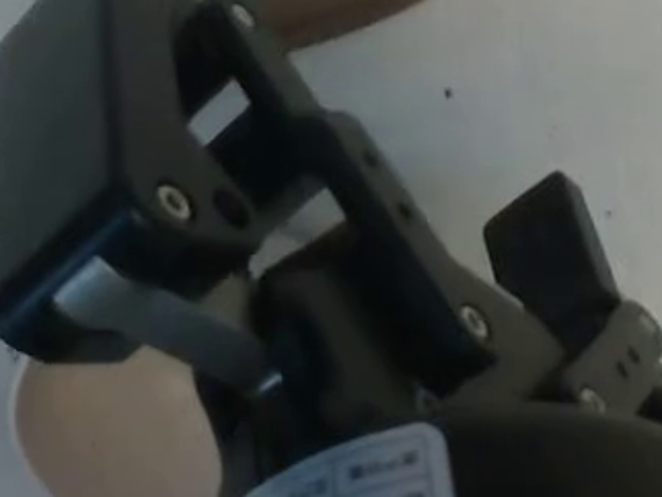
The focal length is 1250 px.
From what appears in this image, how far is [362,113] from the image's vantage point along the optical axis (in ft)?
1.136

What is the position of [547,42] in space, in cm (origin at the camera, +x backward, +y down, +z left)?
(-33.1, -5.4, -5.6)

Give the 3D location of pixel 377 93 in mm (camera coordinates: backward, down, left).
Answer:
(-342, -42, -12)

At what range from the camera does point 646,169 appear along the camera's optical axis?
0.356m

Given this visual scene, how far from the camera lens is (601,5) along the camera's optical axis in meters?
0.324

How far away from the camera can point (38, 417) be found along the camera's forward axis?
0.363 m

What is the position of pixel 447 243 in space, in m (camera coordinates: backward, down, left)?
(-0.374, -0.002, -0.034)

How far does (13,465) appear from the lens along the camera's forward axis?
0.445 meters

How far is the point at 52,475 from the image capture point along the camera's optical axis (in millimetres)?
372

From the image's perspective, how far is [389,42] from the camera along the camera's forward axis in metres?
0.332

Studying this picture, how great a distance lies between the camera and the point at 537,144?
0.351 meters

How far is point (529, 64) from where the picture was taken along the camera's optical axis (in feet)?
1.100
